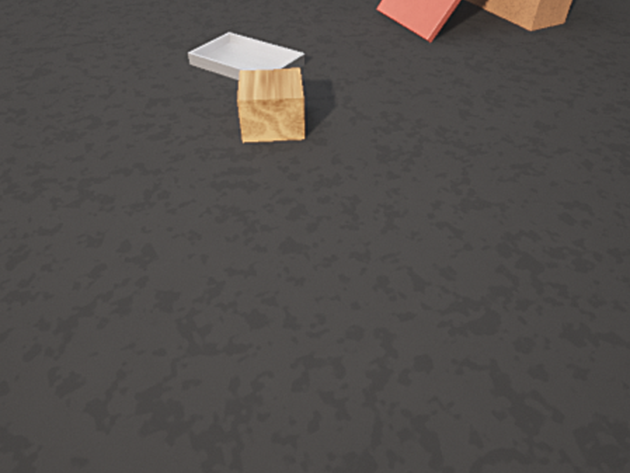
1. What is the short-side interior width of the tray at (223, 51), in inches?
1.9
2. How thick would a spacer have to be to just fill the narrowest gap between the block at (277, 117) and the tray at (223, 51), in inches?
1.2
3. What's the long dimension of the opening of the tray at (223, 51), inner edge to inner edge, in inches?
3.2
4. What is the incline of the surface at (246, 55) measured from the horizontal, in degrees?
1
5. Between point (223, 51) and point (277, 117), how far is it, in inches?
6.0
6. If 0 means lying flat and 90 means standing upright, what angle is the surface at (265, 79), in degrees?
0
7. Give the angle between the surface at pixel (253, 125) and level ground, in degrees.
90
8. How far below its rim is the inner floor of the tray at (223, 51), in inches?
0.3
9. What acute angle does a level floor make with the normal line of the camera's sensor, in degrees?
45
